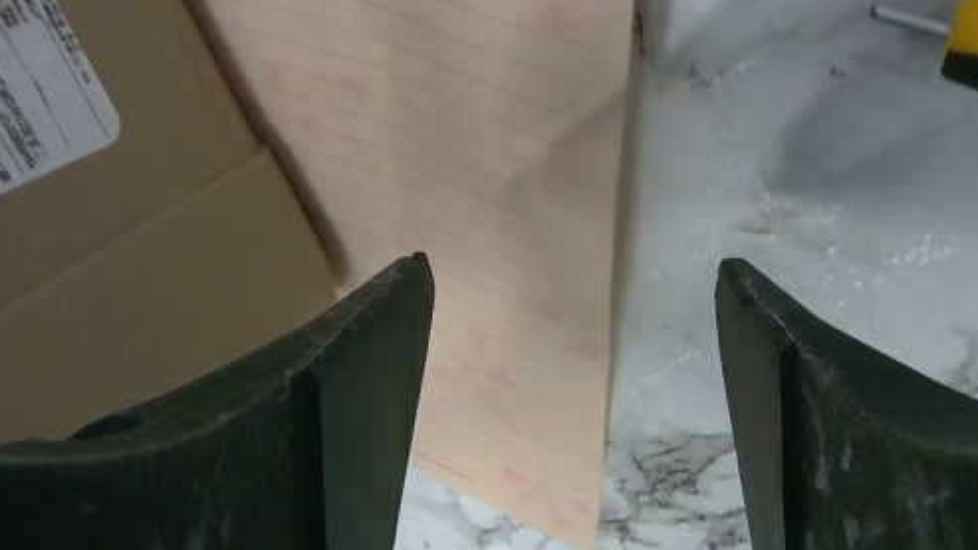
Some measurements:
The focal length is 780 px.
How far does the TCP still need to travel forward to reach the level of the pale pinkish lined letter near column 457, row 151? approximately 4.9 cm
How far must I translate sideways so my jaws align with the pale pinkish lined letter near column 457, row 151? left by 3.0 cm
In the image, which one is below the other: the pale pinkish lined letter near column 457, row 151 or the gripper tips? the gripper tips
